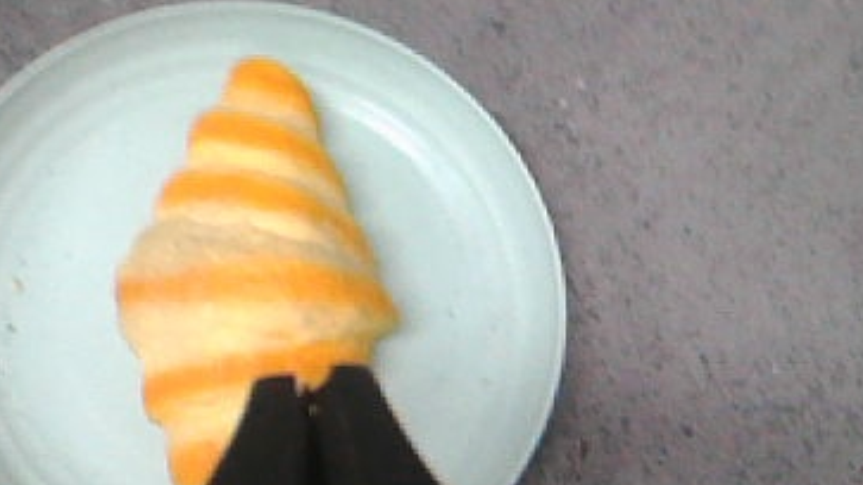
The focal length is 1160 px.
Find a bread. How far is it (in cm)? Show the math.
Pixel: (250, 276)
Edge pixels: (119, 317), (355, 223)
Size in the image = √((355 − 119)² + (317 − 223)²) = 254 px
Real size ≈ 7.7 cm
Distance = focal length × real size ÷ size in the image = 1160 × 7.7 ÷ 254 = 35.2 cm
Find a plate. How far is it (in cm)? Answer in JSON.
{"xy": [39, 198], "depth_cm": 38.3}
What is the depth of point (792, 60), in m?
0.450
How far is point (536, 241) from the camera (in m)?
0.380
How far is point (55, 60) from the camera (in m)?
0.380
